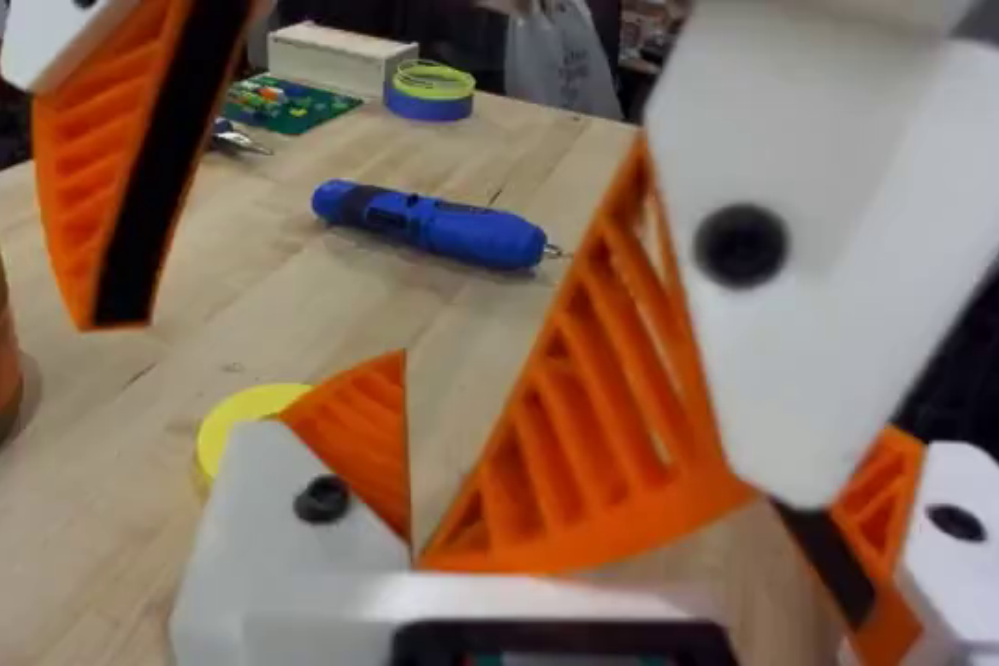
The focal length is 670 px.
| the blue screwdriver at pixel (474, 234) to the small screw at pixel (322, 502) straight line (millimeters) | 459 |
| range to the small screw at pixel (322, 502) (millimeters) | 107 |
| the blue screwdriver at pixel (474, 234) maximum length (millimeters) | 227 |
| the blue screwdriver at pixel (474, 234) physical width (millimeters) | 43 |
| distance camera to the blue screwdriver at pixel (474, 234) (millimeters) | 547 |
